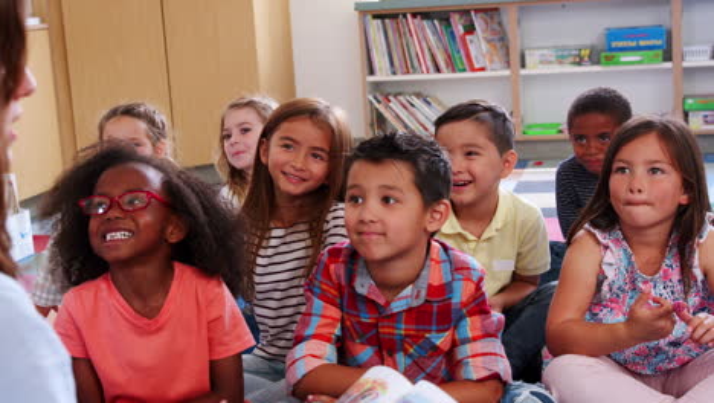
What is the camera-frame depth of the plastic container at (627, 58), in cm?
440.2
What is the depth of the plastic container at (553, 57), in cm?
452.0
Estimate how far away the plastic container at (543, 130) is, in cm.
459.0
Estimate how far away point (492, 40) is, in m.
4.555
